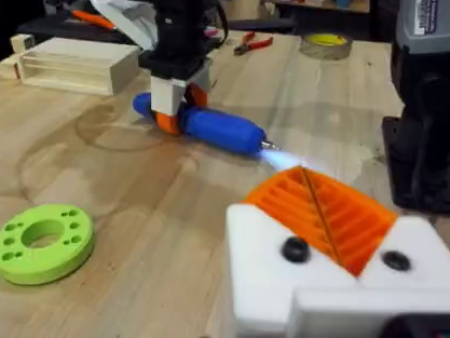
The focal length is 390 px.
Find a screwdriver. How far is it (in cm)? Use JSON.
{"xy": [229, 132], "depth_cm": 50.0}
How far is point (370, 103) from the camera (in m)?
0.633
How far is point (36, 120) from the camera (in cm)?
58.7
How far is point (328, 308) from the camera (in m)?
0.080
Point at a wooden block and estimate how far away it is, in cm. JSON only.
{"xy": [78, 66], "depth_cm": 66.3}
